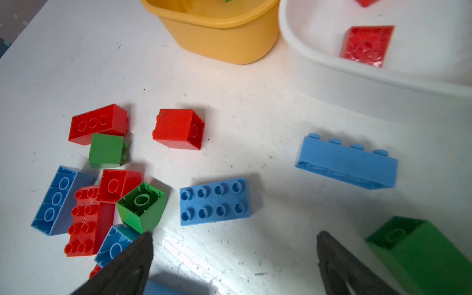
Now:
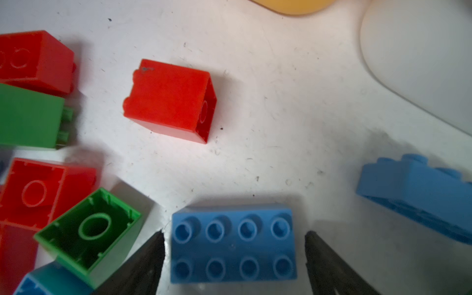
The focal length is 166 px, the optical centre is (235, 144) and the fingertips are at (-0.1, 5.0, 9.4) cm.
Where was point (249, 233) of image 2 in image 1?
[219, 192]
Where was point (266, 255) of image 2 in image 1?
[229, 203]
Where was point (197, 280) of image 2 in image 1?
[193, 220]
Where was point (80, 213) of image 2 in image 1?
[134, 194]
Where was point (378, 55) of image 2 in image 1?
[296, 79]
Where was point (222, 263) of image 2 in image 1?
[206, 209]
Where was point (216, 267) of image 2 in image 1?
[202, 212]
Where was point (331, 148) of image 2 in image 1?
[277, 140]
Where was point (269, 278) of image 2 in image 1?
[231, 214]
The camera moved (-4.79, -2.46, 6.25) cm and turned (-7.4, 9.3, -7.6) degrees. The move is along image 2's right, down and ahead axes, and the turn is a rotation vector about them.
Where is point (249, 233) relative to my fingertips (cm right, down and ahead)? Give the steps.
In image 1: (219, 192)
Lens distortion: small
Corrected for the turn = (219, 192) rotated by (7.4, -9.3, 7.6) degrees = (187, 166)
Parallax in y = 166 - 233 = -67 px
Pixels from centre = 166 - 144 = 22 px
Depth = (focal length * move down - pixels from centre * move ahead) / parallax = (166 * (-2.46) - 22 * 6.25) / (-67) = (-408.36 - 137.5) / (-67) = -545.86 / (-67) = 8.1 cm
Right of the camera ≈ 0.7 cm
Down from the camera ≈ 4.1 cm
From the fingertips = (right, down, depth) - fingertips = (0.7, 4.1, 8.1) - (-0.1, 5.0, 9.4) = (0.8, -0.9, -1.3) cm
Between the fingers? maybe
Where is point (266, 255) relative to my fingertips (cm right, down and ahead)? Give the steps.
In image 1: (229, 203)
Lens distortion: small
Corrected for the turn = (229, 203) rotated by (7.4, -9.3, 7.6) degrees = (196, 178)
Parallax in y = 178 - 255 = -77 px
Pixels from centre = 178 - 144 = 34 px
Depth = (focal length * move down - pixels from centre * move ahead) / parallax = (166 * (-2.46) - 34 * 6.25) / (-77) = (-408.36 - 212.5) / (-77) = -620.86 / (-77) = 8.1 cm
Right of the camera ≈ 1.5 cm
Down from the camera ≈ 5.0 cm
From the fingertips = (right, down, depth) - fingertips = (1.5, 5.0, 8.1) - (-0.1, 5.0, 9.4) = (1.6, 0.0, -1.3) cm
Between the fingers? yes
